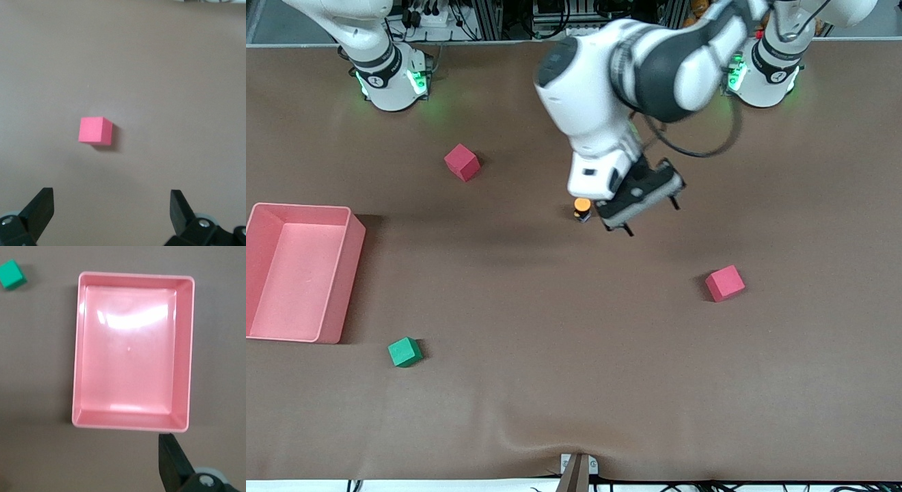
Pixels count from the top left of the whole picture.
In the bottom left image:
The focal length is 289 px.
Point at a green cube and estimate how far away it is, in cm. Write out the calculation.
Pixel: (10, 274)
Opposite edges: (4, 264), (17, 287)
Size in pixels = sqrt((17 - 4)**2 + (287 - 264)**2) = 26 px
Physical size ~ 6.0 cm
Depth = focal length * physical size / size in pixels = 289 * 6.0 / 26 = 66.7 cm
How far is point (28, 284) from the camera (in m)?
0.702
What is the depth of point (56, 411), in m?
0.695
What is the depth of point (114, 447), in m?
0.690
